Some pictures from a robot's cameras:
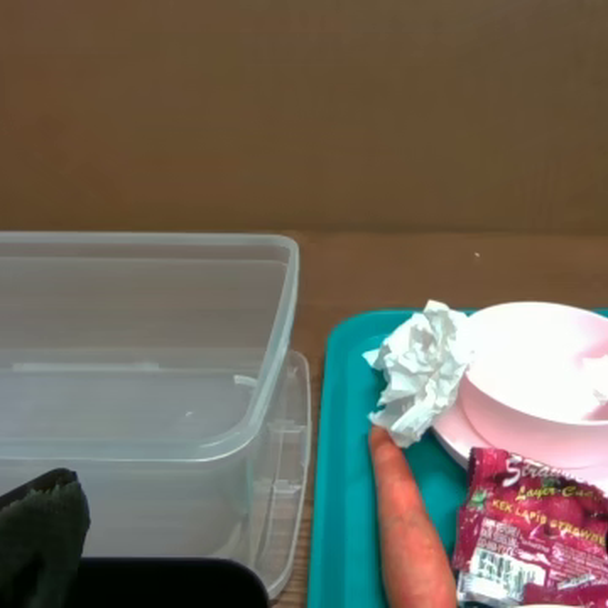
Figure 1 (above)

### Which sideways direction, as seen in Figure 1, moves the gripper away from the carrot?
left

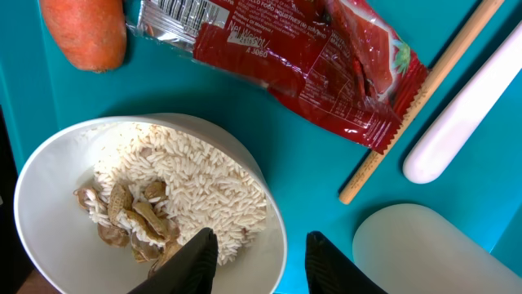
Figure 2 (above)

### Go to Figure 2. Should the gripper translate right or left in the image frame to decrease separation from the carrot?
left

